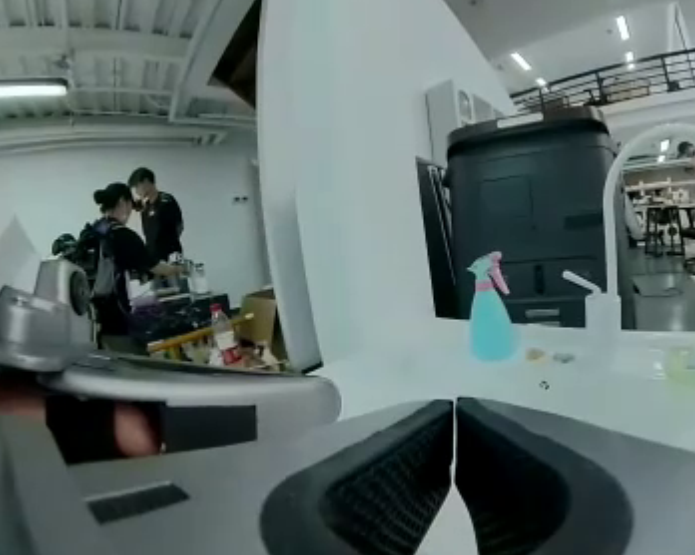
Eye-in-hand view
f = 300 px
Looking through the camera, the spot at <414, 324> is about 73 cm away.
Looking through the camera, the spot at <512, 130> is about 67 cm away.
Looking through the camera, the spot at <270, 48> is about 142 cm away.
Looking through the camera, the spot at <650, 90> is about 270 cm away.
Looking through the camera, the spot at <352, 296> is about 66 cm away.
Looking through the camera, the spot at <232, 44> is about 220 cm away.
